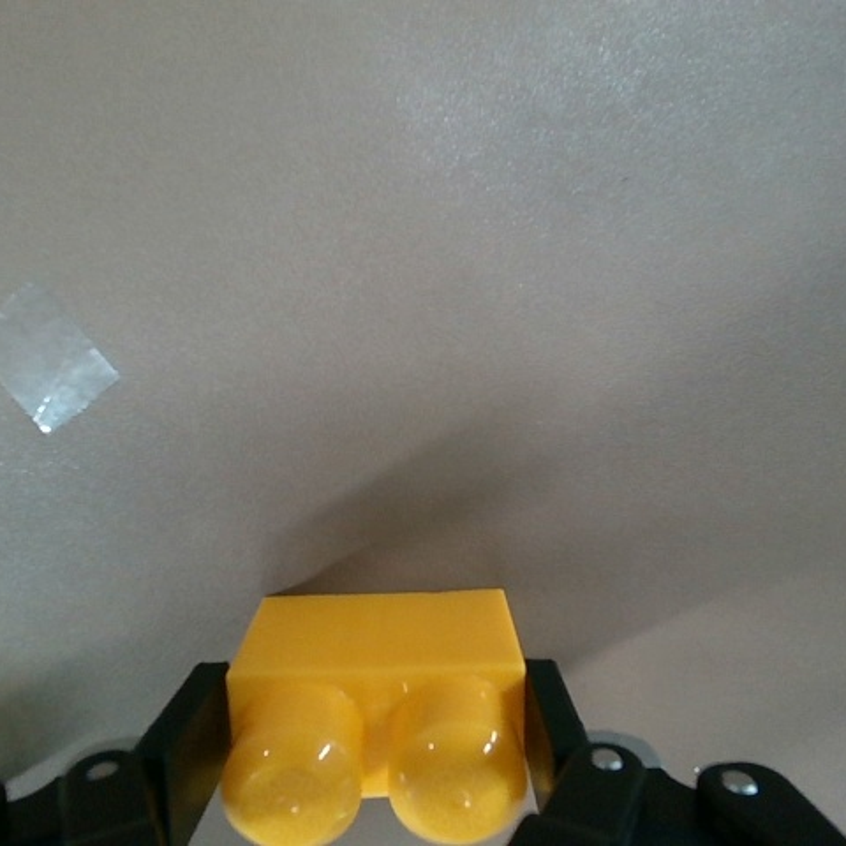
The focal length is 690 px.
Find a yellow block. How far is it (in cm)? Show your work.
Position in the image: (367, 695)
Edges: (232, 721), (522, 715)
Size in the image = √((522 − 232)² + (721 − 715)²) = 290 px
Actual size ≈ 6.0 cm
Depth = focal length × actual size / size in the image = 690 × 6.0 / 290 = 14.3 cm
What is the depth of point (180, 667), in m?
0.179
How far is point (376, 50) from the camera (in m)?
0.151
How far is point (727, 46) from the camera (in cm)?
15.3
